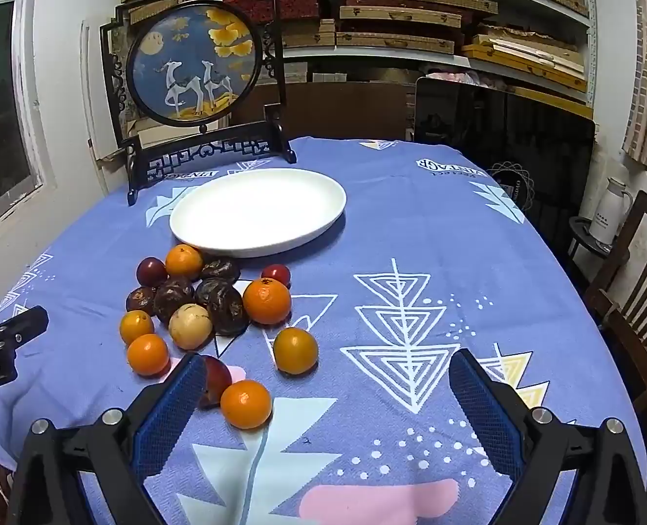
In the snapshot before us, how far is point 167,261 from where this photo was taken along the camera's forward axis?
315 millimetres

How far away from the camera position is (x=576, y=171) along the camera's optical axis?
3.416ft

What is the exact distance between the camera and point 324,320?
279 millimetres

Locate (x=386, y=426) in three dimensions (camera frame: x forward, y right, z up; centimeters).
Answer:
(18.7, 4.4, -11.6)

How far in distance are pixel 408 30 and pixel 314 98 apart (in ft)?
1.824

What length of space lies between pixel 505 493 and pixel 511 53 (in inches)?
59.19

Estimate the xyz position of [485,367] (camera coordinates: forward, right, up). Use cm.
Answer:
(21.9, 13.9, -8.9)

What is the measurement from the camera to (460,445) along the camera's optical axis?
16.6 cm

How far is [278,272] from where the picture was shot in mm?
304

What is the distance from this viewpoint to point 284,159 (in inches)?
26.92

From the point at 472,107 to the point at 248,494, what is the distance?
1.382 metres

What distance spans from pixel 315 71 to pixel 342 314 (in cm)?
133.4

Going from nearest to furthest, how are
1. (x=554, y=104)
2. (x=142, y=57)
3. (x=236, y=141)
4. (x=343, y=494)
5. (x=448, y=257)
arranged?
(x=343, y=494) → (x=448, y=257) → (x=142, y=57) → (x=236, y=141) → (x=554, y=104)

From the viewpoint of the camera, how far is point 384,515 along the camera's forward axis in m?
0.130

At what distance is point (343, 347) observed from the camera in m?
0.252

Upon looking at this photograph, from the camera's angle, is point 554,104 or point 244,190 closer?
point 244,190

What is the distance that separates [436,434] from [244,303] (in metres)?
0.195

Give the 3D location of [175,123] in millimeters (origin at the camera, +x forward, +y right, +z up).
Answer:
(557, -328, 308)

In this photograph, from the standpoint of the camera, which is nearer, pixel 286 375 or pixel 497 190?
pixel 286 375

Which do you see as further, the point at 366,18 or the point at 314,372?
the point at 366,18

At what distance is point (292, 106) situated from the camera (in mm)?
1260

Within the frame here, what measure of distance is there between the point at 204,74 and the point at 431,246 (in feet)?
1.900

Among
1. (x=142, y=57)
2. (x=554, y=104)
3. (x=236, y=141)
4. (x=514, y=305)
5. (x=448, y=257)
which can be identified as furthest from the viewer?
(x=554, y=104)
